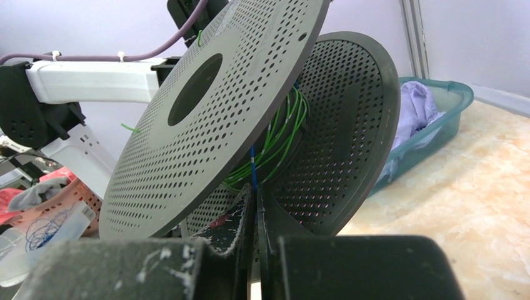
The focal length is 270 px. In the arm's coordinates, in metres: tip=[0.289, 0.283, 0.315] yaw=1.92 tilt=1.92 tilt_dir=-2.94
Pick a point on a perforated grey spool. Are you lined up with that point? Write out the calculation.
Perforated grey spool: pixel (229, 81)
Spot straight below the gripper: (257, 189)
Offset right in the image: about 0.010 m (measured parallel to the ground, though from here the point appears left of the landing spot)
Offset up in the image: about 0.005 m
Image right, in the arm's axes = (cos(yaw), sin(yaw)) = (cos(1.92), sin(1.92)) = (-0.342, 0.940)
Image up, in the arm's axes = (-sin(yaw), cos(yaw)) = (-0.940, -0.342)
Move = offset right * image right + offset up * image up = 0.010 * (-0.342, 0.940) + 0.005 * (-0.940, -0.342) = (-0.008, 0.008) m
New position = tip + move = (0.289, 0.283) + (-0.008, 0.008) = (0.281, 0.291) m
Length of the move = sqrt((-0.008)^2 + 0.008^2) = 0.011 m
Lined up (within 0.02 m)? 0.011 < 0.02, so yes
